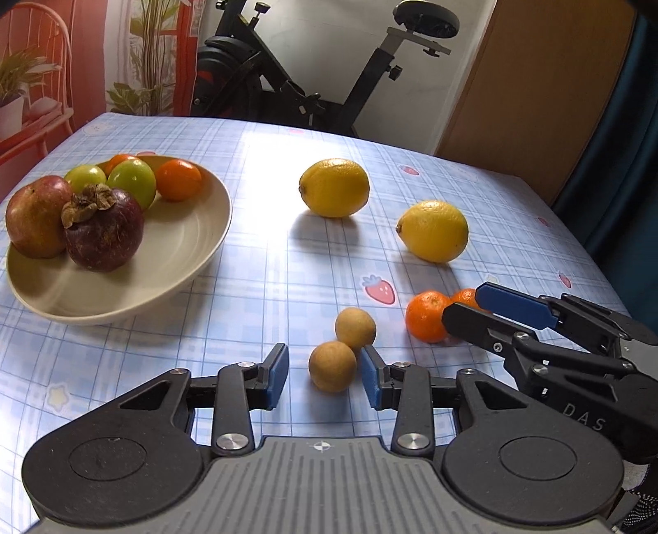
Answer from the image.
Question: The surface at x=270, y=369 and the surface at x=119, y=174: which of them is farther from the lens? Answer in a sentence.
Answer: Depth comparison of the surface at x=270, y=369 and the surface at x=119, y=174: the farther is the surface at x=119, y=174.

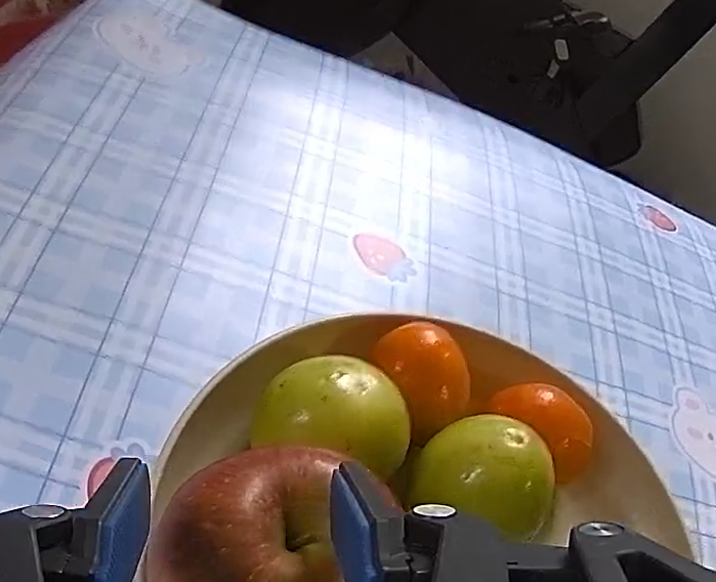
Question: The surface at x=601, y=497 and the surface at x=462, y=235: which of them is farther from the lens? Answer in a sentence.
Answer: Depth comparison of the surface at x=601, y=497 and the surface at x=462, y=235: the farther is the surface at x=462, y=235.

